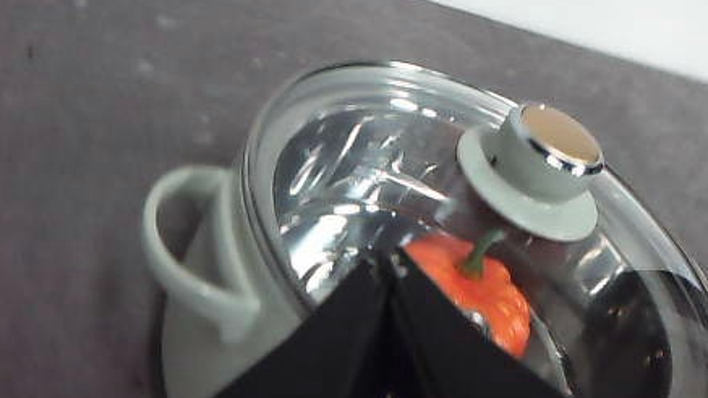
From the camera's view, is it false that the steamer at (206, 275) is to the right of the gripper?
yes

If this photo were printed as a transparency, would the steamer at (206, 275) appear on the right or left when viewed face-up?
left

